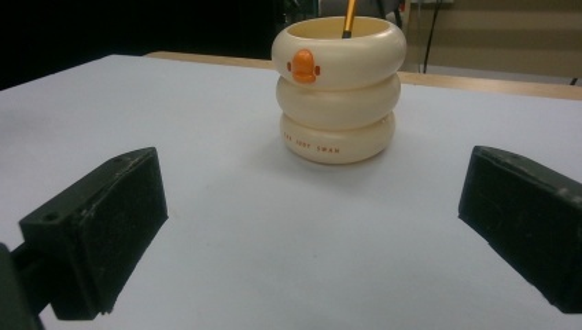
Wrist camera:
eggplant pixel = No eggplant in this image.
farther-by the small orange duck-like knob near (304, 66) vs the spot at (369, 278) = 3.7 cm.
